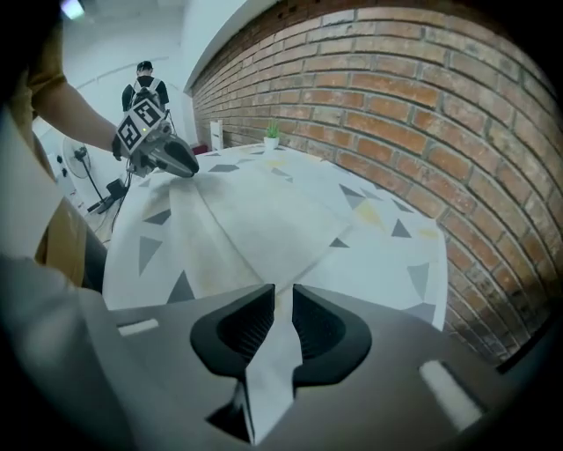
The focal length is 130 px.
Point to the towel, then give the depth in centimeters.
(256, 219), 20 cm
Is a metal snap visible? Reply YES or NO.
NO.
